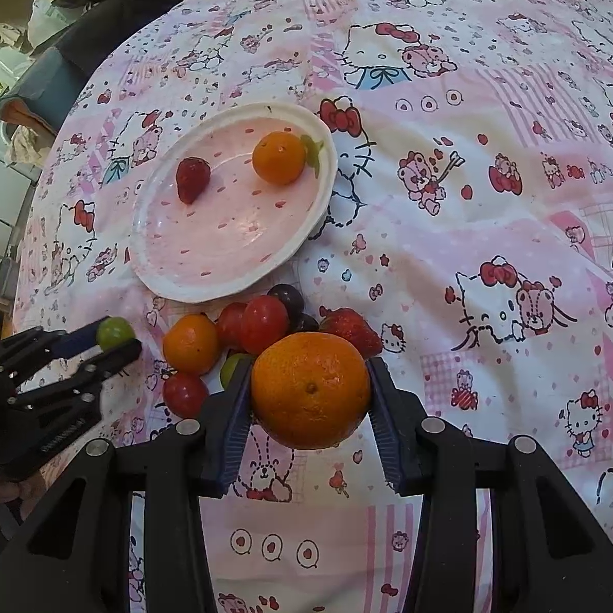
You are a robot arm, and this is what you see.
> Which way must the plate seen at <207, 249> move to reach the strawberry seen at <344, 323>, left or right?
right
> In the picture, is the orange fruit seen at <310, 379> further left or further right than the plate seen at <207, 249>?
right
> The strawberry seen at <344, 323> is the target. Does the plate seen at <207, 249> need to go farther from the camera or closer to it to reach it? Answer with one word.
closer
